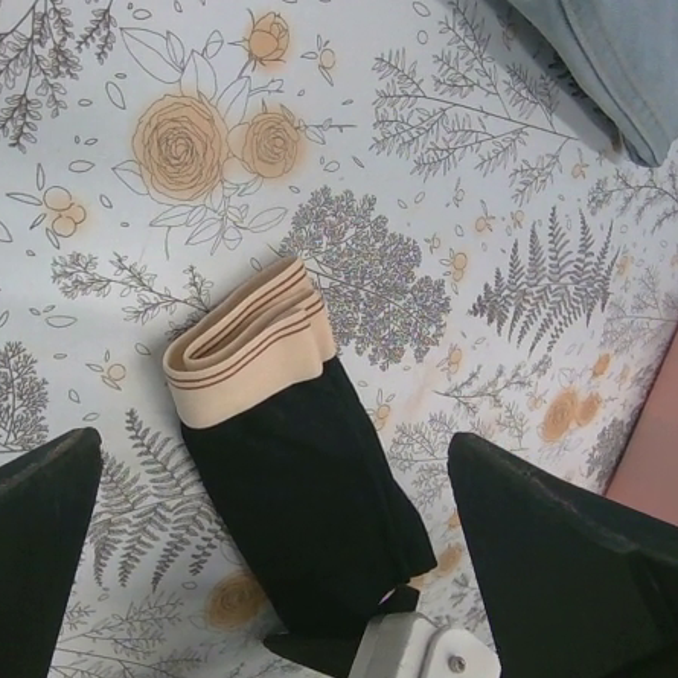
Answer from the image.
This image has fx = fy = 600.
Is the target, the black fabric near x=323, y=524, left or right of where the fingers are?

right

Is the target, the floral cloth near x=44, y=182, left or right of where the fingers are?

left

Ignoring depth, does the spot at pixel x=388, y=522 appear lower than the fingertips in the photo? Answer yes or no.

yes

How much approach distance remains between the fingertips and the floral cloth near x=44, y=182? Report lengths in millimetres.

101 mm

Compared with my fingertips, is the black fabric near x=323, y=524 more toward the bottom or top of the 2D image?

bottom

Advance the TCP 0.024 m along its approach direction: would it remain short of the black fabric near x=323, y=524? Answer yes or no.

yes

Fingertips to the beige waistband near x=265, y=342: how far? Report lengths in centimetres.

10.1 cm

